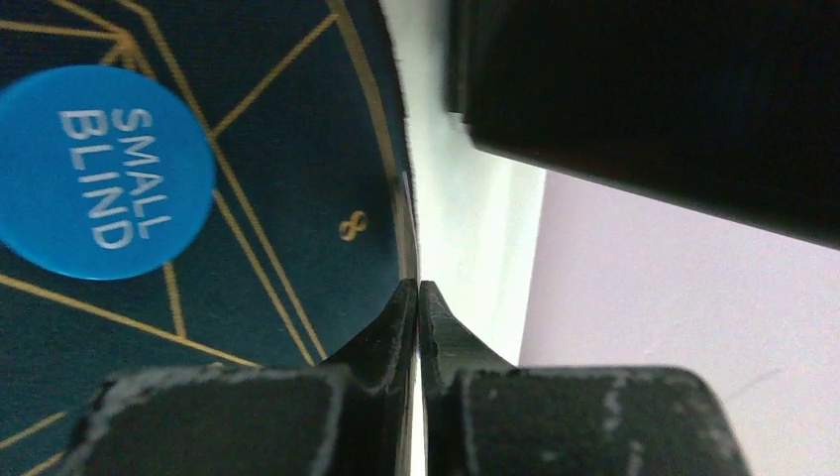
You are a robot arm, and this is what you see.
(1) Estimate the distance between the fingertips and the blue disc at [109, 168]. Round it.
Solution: 9 centimetres.
